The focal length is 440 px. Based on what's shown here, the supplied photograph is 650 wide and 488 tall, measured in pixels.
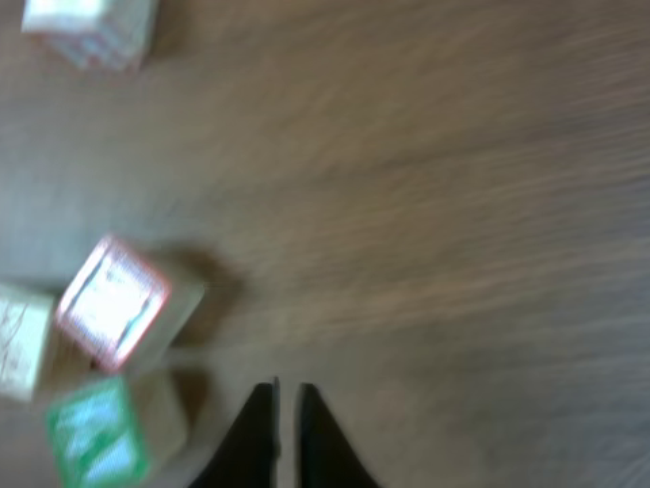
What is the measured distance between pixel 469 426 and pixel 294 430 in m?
0.058

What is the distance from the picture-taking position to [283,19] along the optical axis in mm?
161

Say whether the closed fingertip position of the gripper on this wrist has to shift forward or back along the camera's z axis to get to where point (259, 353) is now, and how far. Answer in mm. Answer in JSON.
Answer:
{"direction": "forward", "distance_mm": 60}

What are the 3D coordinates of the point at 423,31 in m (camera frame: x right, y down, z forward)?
(0.034, -0.074, 0.156)

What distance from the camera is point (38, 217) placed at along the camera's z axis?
0.546 ft

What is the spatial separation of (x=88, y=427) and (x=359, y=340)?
90mm

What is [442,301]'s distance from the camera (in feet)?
0.490

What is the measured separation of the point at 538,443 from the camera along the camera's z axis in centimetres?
14.4

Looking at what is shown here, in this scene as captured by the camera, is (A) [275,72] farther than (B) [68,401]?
Yes

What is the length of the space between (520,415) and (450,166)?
0.083 m

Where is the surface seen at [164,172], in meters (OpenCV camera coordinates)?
(-0.061, -0.027, 0.162)

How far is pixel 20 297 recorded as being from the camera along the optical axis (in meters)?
0.133

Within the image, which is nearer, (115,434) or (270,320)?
(115,434)

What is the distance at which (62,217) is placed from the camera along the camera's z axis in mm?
165

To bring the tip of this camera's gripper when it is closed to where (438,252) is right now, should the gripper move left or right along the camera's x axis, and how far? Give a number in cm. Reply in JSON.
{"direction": "right", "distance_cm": 4.6}

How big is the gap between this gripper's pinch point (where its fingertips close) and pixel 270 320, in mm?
62

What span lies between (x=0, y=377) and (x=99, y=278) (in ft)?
0.155

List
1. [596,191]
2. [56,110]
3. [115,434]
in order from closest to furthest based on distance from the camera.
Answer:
1. [115,434]
2. [596,191]
3. [56,110]

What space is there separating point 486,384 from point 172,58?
162 mm

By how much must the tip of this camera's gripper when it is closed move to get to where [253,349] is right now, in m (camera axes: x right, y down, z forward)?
(-0.017, 0.003, 0.060)

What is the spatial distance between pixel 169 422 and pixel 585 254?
147 mm

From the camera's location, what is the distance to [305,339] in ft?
0.502

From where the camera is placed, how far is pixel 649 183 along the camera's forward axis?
145mm

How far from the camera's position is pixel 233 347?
155 millimetres

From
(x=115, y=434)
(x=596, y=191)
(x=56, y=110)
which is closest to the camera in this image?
(x=115, y=434)

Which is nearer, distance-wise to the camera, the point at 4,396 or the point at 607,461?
the point at 607,461

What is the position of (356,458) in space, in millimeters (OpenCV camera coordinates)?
(4, 31, 63)
